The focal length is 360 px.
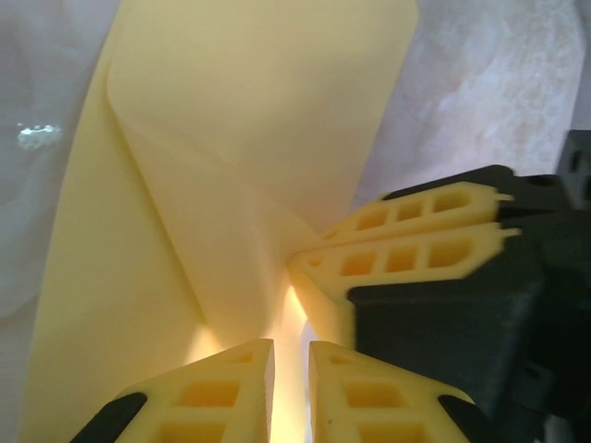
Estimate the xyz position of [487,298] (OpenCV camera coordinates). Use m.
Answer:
(0.036, 0.014, 0.067)

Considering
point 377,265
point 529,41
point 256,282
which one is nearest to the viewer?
point 377,265

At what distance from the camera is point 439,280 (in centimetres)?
7.4

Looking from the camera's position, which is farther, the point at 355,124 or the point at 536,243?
the point at 355,124

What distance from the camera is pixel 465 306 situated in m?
0.069

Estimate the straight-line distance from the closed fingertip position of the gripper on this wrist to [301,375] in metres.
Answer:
0.057

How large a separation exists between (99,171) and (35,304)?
0.102ft

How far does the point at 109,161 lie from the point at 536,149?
345 millimetres

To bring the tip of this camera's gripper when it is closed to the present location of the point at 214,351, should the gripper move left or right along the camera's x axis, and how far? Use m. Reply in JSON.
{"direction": "left", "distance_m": 0.024}

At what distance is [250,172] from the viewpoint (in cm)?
10.7

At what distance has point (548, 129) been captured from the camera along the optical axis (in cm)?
32.8

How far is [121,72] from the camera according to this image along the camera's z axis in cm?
7.8

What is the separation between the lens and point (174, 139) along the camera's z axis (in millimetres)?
89

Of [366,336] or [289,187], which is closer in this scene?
[366,336]

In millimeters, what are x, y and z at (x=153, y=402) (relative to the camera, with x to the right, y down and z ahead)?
(-23, 30, 60)

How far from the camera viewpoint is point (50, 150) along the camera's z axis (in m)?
0.072

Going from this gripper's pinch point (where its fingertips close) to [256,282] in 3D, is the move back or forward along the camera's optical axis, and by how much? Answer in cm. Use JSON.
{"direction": "forward", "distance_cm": 2.3}

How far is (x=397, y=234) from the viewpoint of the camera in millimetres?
98

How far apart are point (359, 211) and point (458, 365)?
0.182 feet

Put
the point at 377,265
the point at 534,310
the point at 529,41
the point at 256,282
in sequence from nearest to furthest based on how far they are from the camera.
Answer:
the point at 534,310 → the point at 377,265 → the point at 256,282 → the point at 529,41

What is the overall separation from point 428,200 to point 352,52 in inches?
2.42

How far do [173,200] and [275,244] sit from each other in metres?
0.038

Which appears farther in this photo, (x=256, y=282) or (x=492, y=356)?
(x=256, y=282)

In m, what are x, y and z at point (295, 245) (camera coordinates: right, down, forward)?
(0.002, 0.007, 0.124)

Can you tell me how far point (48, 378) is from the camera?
8.1 cm

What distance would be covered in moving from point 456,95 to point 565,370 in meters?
0.154

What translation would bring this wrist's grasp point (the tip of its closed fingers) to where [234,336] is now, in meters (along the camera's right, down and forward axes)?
(-0.019, 0.001, 0.022)
